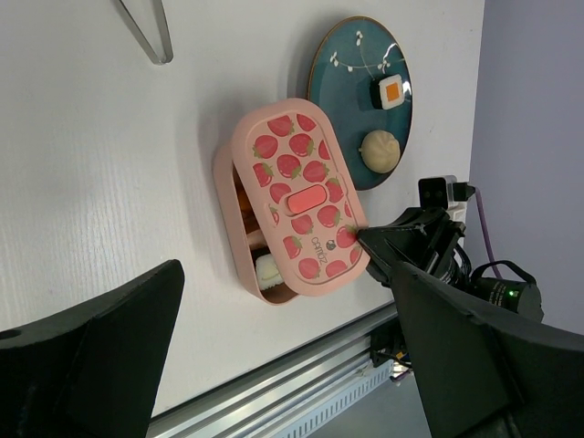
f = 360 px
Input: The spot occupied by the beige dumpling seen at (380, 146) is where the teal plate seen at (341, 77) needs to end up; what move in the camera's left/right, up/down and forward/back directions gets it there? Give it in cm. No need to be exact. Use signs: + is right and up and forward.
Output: [5, -8, 2]
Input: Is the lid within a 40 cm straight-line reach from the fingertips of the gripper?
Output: yes
